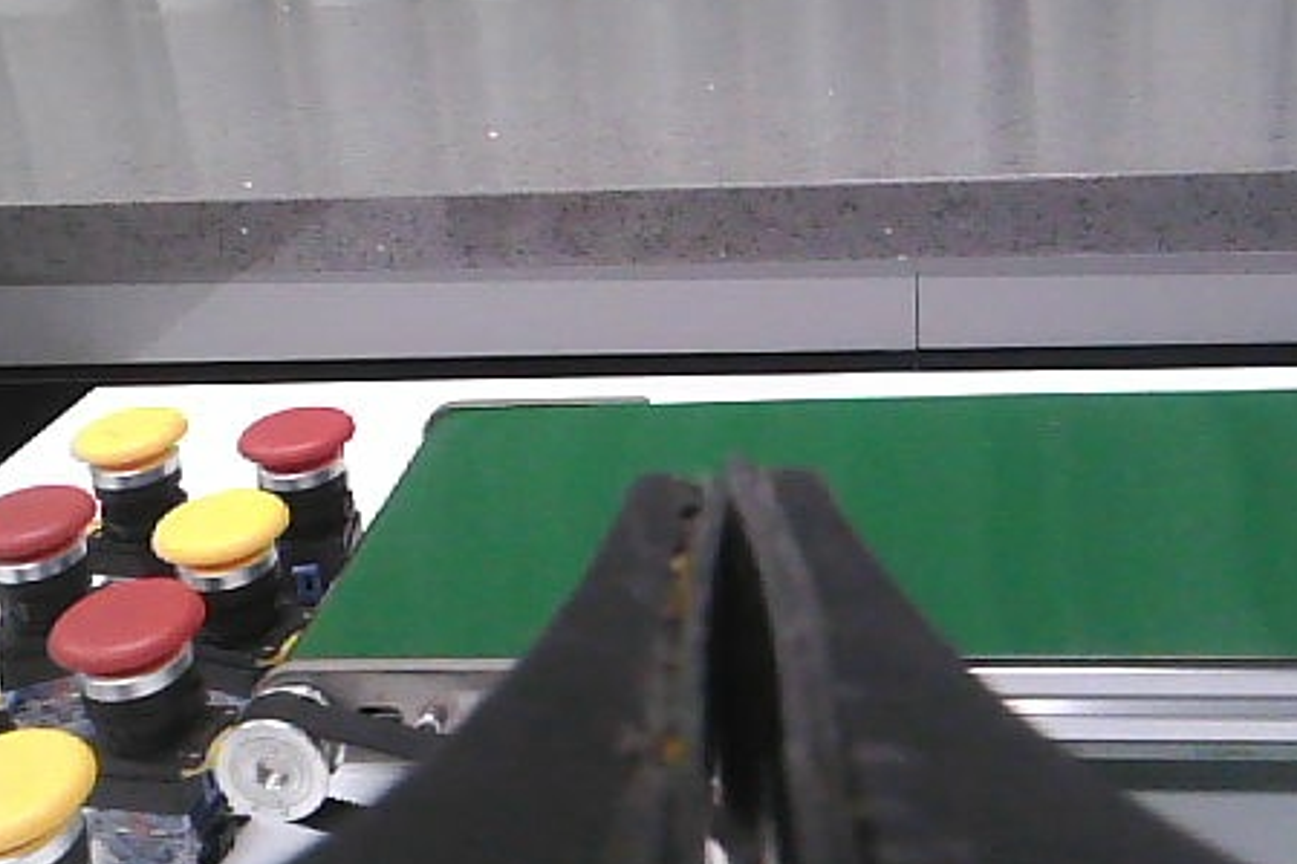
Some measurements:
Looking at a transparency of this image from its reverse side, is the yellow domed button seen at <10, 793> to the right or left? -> right
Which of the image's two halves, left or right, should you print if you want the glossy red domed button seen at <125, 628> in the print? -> left
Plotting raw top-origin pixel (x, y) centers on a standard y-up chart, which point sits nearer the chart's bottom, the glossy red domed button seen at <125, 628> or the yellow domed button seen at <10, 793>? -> the glossy red domed button
